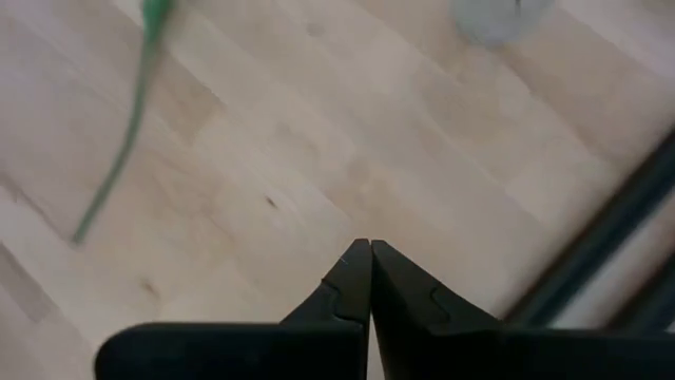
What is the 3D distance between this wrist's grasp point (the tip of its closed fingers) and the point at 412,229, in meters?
0.175

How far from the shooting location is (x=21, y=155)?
31.7cm

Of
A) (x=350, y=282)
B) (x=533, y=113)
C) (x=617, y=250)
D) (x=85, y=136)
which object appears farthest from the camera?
(x=85, y=136)

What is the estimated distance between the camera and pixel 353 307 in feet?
0.206

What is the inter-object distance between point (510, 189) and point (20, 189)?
43.7cm

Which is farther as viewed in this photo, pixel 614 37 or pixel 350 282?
pixel 614 37

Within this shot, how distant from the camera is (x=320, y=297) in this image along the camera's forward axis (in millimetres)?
65

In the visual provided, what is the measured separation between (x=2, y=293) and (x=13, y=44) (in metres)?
0.237

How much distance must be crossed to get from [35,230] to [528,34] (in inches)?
18.34

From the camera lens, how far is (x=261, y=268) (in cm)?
28.7

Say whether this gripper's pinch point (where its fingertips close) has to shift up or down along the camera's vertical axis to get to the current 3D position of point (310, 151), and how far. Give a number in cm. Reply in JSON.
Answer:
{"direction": "up", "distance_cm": 5.2}

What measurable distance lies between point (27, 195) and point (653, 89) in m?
0.543

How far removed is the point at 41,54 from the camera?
0.323 m

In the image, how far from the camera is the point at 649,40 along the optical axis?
0.866 ft

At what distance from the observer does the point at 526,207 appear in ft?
0.880

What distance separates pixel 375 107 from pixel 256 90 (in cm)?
10.3

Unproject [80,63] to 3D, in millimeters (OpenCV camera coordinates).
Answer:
(-243, -120, 317)

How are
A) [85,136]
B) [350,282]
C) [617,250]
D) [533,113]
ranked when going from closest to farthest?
[350,282] → [617,250] → [533,113] → [85,136]

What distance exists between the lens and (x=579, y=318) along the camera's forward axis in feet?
0.809

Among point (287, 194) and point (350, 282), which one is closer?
point (350, 282)

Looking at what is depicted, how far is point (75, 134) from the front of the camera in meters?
0.311

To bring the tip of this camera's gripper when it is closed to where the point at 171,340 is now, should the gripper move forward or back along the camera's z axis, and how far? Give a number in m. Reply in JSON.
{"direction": "back", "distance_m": 0.075}

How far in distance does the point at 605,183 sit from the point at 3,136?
532 mm

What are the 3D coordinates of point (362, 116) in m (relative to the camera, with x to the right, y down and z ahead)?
(0.019, -0.062, 0.281)

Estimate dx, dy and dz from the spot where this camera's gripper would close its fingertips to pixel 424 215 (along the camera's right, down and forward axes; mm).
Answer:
(59, 1, 167)

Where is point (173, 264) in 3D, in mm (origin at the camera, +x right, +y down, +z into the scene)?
(-144, 63, 295)
